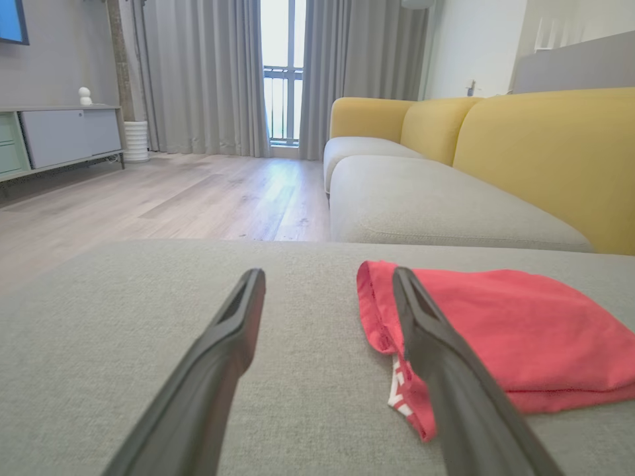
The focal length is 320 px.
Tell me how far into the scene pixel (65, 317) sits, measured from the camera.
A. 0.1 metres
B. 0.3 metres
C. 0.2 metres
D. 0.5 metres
B
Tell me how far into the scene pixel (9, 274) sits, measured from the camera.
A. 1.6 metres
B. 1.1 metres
B
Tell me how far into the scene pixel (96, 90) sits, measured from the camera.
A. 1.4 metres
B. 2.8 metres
B
